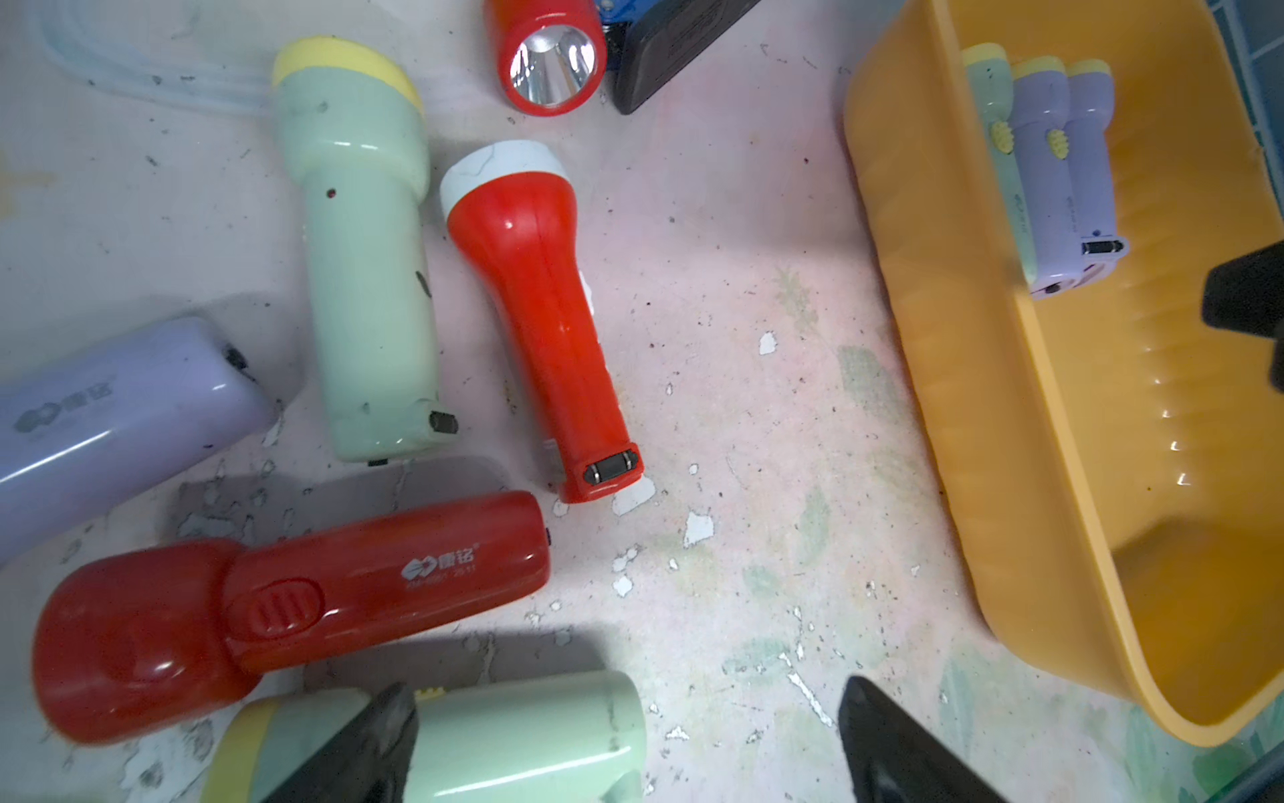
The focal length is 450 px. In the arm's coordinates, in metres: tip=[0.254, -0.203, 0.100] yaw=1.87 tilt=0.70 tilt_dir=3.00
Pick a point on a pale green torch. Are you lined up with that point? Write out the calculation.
Pale green torch: at (527, 745)
Where the gripper would land if it went straight down: (552, 600)
Gap right in the image ≈ -0.013 m
Gap up in the image ≈ -0.034 m
Image right, in the arm's axes = (cos(yaw), sin(yaw)) = (cos(1.87), sin(1.87)) = (-0.295, 0.956)
Image up, in the arm's axes = (-sin(yaw), cos(yaw)) = (-0.956, -0.295)
Move = gap right × image right + gap up × image up = -0.013 × (-0.295, 0.956) + (-0.034) × (-0.956, -0.295) = (0.036, -0.002) m
New position = tip + move = (0.254, -0.203) + (0.036, -0.002) = (0.290, -0.205) m
Distance to move = √(0.036² + (-0.002)²) = 0.036 m
Lined up (within 0.02 m)? 0.036 ≥ 0.02, so no
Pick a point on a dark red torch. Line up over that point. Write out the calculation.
Dark red torch: at (291, 605)
Where the gripper would land if it went straight down: (552, 600)
Gap right in the image ≈ -0.077 m
Gap up in the image ≈ 0.011 m
Image right, in the arm's axes = (cos(yaw), sin(yaw)) = (cos(1.87), sin(1.87)) = (-0.295, 0.956)
Image up, in the arm's axes = (-sin(yaw), cos(yaw)) = (-0.956, -0.295)
Move = gap right × image right + gap up × image up = -0.077 × (-0.295, 0.956) + 0.011 × (-0.956, -0.295) = (0.012, -0.077) m
New position = tip + move = (0.254, -0.203) + (0.012, -0.077) = (0.266, -0.280) m
Distance to move = √(0.012² + (-0.077)²) = 0.078 m
Already lined up (within 0.02 m)? 0.078 ≥ 0.02, so no
